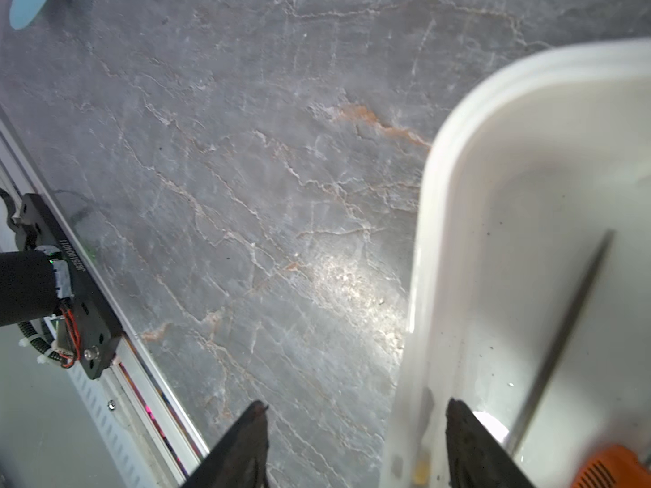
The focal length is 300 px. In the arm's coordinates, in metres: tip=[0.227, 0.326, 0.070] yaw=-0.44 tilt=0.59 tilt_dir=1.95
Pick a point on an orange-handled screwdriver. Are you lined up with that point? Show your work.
Orange-handled screwdriver: pixel (614, 481)
Where the gripper would land: (408, 351)
Error right in the image ≈ 0.079 m
Error up in the image ≈ -0.027 m
Image right, in the arm's axes = (cos(yaw), sin(yaw)) = (cos(-0.44), sin(-0.44)) = (0.905, -0.426)
Image up, in the arm's axes = (-sin(yaw), cos(yaw)) = (0.426, 0.905)
Move = error right × image right + error up × image up = 0.079 × (0.905, -0.426) + (-0.027) × (0.426, 0.905) = (0.060, -0.058) m
Goal = tip + move = (0.227, 0.326) + (0.060, -0.058) = (0.287, 0.268) m
Distance to move = √(0.060² + (-0.058)²) = 0.083 m
Lined up (within 0.02 m)? 0.083 ≥ 0.02, so no
